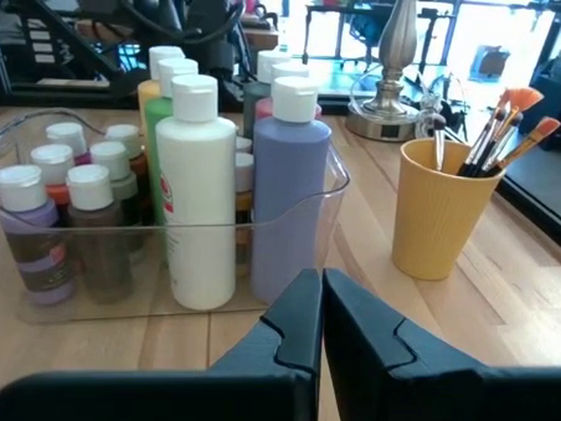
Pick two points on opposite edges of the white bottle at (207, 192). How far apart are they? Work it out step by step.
True size ≈ 4.4 cm
Edges: (163, 192), (233, 192)
Size in pixels = 233 − 163 = 70 px
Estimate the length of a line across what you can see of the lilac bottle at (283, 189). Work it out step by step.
True size ≈ 4.2 cm
Edges: (255, 187), (319, 192)
Size in pixels = √((319 − 255)² + (192 − 187)²) = 64 px
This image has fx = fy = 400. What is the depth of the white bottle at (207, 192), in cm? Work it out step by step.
Distance = focal length × true size ÷ size in pixels = 400 × 4.4 ÷ 70 = 25.1 cm
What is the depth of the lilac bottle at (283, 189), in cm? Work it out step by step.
Distance = focal length × true size ÷ size in pixels = 400 × 4.2 ÷ 64 = 26.2 cm
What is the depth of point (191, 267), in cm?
27.1
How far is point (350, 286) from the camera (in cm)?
9.3
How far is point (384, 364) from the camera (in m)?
0.061
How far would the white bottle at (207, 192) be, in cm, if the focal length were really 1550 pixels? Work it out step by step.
Distance = focal length × true size ÷ size in pixels = 1550 × 4.4 ÷ 70 = 97.4 cm
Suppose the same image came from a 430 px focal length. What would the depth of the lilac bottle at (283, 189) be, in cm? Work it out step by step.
Distance = focal length × true size ÷ size in pixels = 430 × 4.2 ÷ 64 = 28.2 cm
